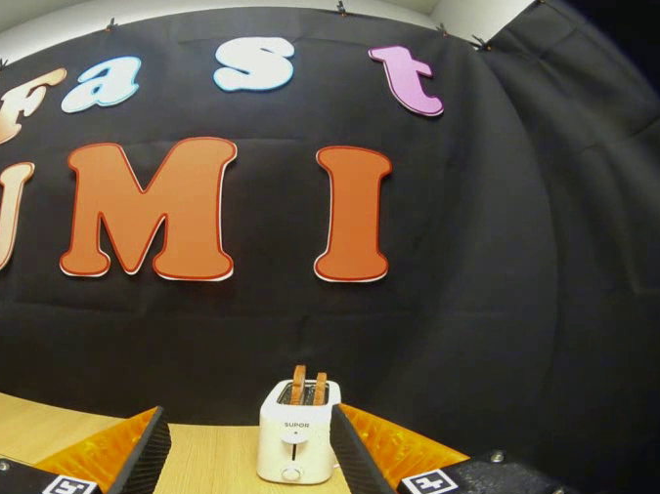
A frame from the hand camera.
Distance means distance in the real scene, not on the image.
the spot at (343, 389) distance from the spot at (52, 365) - 65.5 centimeters.
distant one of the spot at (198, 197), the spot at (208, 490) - The spot at (198, 197).
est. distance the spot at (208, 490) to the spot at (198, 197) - 57.6 centimeters.
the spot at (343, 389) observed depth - 60.1 centimeters.
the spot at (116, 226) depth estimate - 48.8 centimeters.
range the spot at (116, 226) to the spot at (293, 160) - 37.3 centimeters.
